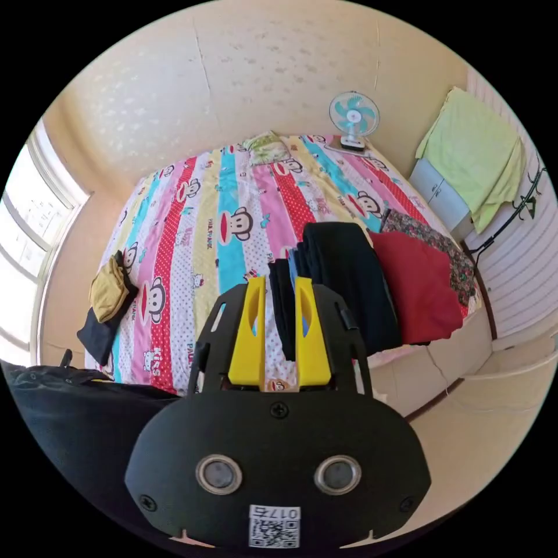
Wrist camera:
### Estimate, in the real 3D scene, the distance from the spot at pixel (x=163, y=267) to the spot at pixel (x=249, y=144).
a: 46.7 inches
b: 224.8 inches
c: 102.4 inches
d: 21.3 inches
a

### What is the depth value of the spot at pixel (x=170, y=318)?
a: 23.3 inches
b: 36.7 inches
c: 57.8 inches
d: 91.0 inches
a

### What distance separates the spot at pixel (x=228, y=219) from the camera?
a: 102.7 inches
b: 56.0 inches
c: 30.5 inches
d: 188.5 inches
c

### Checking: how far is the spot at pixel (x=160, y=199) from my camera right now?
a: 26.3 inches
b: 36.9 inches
b

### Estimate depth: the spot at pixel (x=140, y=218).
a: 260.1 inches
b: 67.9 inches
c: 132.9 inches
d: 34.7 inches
d

